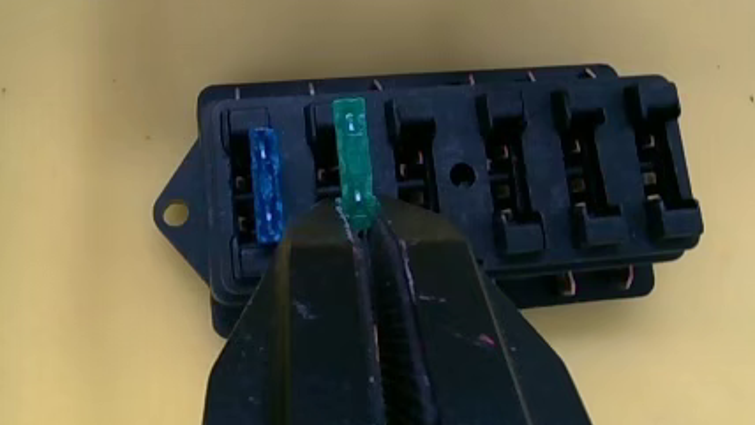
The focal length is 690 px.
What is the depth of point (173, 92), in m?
0.143
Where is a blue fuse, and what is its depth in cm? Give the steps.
Location: (263, 138)
Edge pixels: (262, 127), (270, 243)
Size in the image = √((270 − 262)² + (243 − 127)²) = 116 px
Real size ≈ 2.0 cm
Distance from the camera = focal length × real size / size in the image = 690 × 2.0 / 116 = 11.9 cm
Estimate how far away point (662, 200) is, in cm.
13.0
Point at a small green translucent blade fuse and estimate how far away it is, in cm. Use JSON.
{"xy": [350, 111], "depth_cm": 11.0}
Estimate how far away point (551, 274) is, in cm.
13.2
